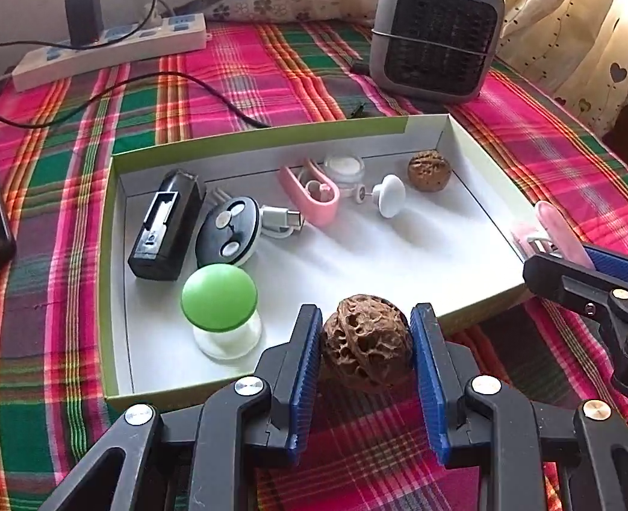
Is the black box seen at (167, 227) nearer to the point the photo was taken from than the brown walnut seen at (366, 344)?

no

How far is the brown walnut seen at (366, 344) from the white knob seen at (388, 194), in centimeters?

Straight line: 12.9 cm.

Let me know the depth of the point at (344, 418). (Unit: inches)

6.2 in from the camera.

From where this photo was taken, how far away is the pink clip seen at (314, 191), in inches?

Estimated at 8.9 in.

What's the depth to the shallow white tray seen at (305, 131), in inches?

Estimated at 9.0 in.

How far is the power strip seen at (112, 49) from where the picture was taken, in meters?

The power strip seen at (112, 49) sits about 0.328 m away.

